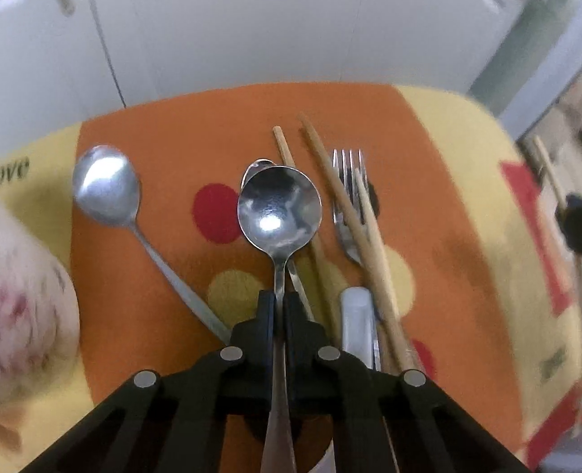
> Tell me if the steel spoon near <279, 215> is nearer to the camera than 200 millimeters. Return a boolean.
true
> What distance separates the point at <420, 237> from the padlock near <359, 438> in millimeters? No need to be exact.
can't see any padlock
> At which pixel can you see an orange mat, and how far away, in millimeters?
<190, 142>, 159 millimeters
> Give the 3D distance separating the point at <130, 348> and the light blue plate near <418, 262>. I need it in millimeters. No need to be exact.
not in this picture
